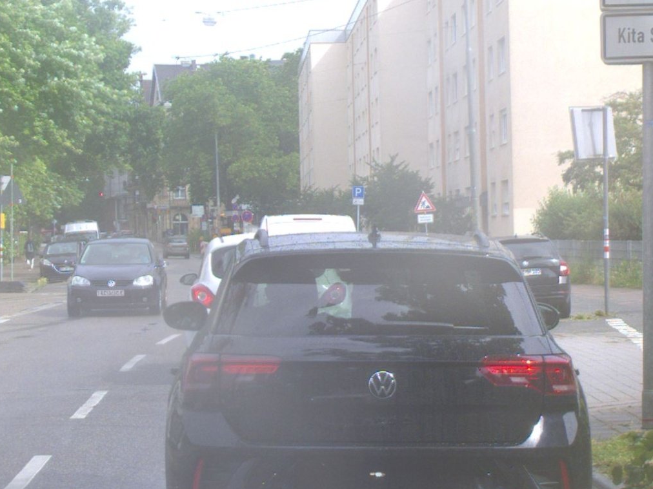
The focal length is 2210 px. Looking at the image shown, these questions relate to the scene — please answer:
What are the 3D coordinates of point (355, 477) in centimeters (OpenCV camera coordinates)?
(11, 91, 872)

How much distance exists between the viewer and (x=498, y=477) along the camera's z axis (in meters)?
8.32

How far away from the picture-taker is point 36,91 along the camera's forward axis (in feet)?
216

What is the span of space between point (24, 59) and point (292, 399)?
56.3 meters

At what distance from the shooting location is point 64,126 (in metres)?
65.8

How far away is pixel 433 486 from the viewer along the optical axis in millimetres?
8714

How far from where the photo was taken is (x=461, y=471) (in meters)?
8.66

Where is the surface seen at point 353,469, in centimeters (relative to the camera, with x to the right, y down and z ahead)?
(10, 88, 867)

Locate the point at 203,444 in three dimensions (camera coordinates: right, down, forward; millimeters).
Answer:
(-488, 790, 8751)

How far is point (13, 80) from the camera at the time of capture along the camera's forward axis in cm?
6464

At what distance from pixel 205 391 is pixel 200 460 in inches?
10.7

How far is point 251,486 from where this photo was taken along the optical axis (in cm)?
876

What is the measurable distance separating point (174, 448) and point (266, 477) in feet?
1.24

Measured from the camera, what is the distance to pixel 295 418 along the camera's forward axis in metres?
8.78

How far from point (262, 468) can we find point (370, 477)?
429 mm

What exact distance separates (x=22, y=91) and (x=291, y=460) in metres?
57.9

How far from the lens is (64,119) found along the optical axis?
65.8 metres
